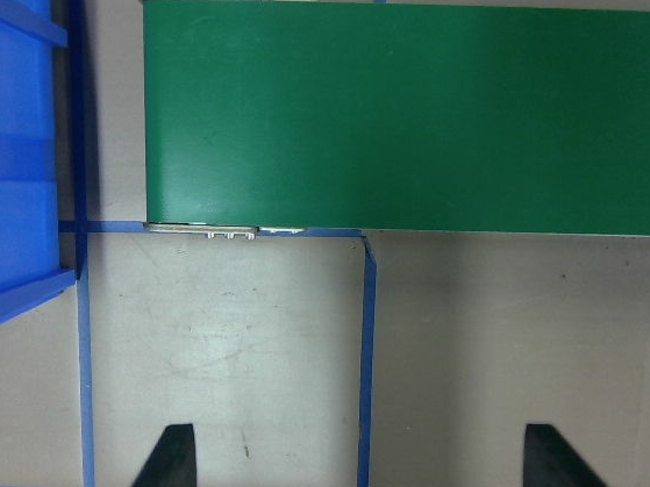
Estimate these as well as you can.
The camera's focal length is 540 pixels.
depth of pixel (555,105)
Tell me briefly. It's about 37 centimetres away.
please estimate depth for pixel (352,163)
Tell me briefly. 37 centimetres.
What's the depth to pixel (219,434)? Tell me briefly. Approximately 47 centimetres.
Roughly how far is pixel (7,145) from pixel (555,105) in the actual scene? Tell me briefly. Estimated: 37 centimetres.
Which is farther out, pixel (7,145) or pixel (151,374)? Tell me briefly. Pixel (151,374) is deeper.
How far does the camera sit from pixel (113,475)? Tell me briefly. About 47 centimetres.
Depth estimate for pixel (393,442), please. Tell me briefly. It's roughly 47 centimetres from the lens.
